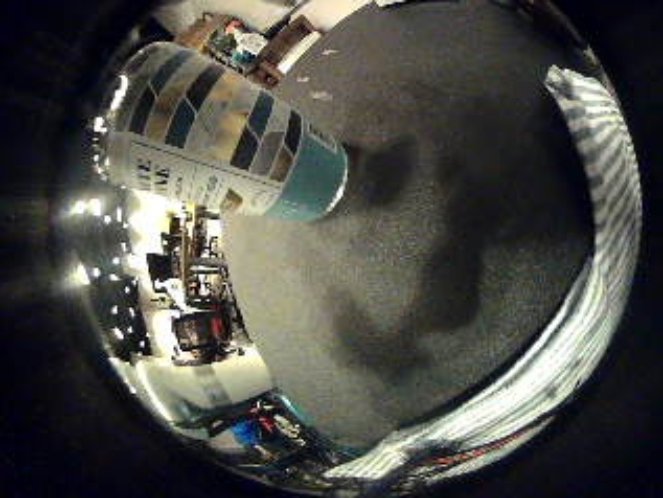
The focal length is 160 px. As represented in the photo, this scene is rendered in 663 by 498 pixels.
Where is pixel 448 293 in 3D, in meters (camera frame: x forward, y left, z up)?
(0.068, -0.058, -0.026)

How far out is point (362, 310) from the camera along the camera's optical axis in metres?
0.099

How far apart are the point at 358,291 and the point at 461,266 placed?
0.201ft

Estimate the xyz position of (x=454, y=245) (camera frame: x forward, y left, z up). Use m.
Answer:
(0.065, -0.061, -0.002)

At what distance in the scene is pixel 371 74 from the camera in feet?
0.288

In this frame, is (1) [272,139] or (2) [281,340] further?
(2) [281,340]

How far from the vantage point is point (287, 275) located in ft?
0.486

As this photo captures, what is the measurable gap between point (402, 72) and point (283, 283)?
224mm

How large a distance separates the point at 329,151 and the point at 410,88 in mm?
85

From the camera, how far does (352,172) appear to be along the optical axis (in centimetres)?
10.3

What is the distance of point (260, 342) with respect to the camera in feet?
0.630

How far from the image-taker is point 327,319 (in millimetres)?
118

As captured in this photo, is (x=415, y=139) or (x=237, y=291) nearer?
(x=415, y=139)

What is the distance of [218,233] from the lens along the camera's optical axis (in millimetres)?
2877

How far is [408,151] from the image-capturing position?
0.250ft

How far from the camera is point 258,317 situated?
191 millimetres

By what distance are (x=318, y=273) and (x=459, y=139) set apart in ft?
0.429

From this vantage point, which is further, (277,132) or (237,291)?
(237,291)

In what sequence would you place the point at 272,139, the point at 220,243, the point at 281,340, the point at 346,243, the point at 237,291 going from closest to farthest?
the point at 272,139
the point at 346,243
the point at 281,340
the point at 237,291
the point at 220,243

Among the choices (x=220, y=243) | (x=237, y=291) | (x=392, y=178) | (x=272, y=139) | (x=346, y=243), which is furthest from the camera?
(x=220, y=243)

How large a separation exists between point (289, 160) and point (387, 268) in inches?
3.12

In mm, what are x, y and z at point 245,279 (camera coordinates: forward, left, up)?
(211, 119, -46)

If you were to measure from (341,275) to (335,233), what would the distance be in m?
0.029
